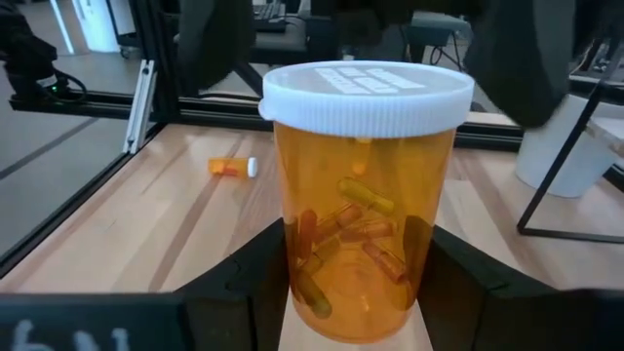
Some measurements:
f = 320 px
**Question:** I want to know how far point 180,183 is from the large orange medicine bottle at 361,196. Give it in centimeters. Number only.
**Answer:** 40.0

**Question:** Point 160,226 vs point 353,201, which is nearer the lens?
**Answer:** point 353,201

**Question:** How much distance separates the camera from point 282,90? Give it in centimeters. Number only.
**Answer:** 6.6

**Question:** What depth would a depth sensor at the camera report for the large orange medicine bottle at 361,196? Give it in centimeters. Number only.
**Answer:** 6.7

